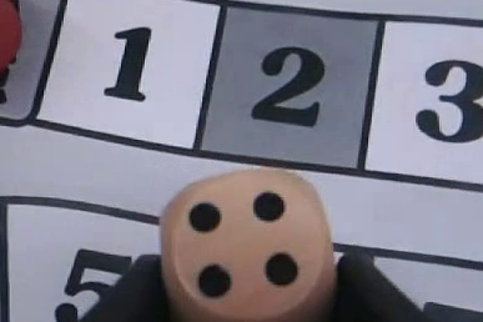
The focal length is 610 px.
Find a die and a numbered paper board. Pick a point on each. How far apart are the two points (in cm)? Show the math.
Die: pixel (248, 260), depth ≈ 10.6 cm
Numbered paper board: pixel (451, 100), depth ≈ 17.2 cm
Offset in the image plane ≈ 6.7 cm
Depth offset = 17.2 - 10.6 = 6.6 cm
Straight-line distance = √(offset in the image plane² + depth offset²) = √(6.7² + 6.6²) = 9.4 cm
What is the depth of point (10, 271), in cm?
16.7
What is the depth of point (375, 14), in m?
0.178
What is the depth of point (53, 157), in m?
0.173
